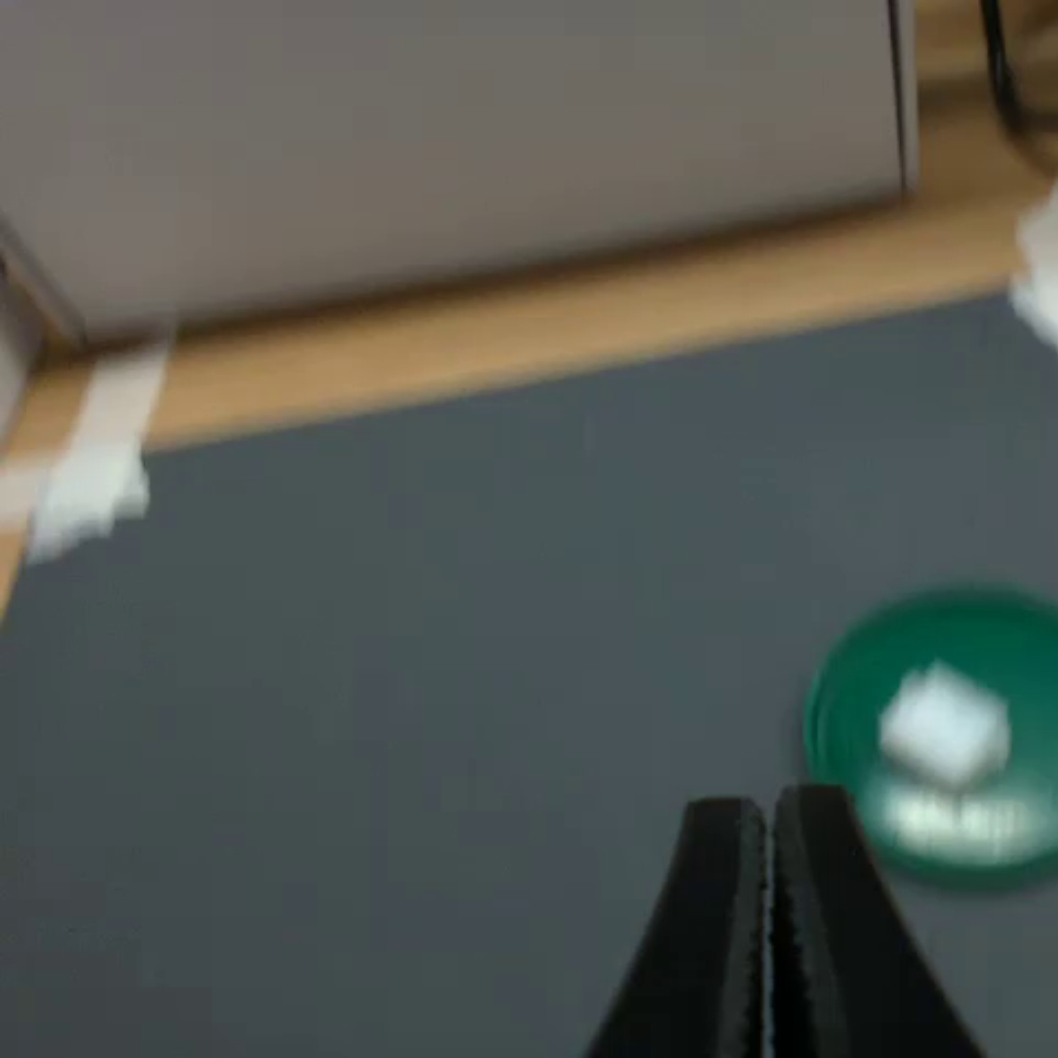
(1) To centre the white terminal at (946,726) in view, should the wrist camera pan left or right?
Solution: Right
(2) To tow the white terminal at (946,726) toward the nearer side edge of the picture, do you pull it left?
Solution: No
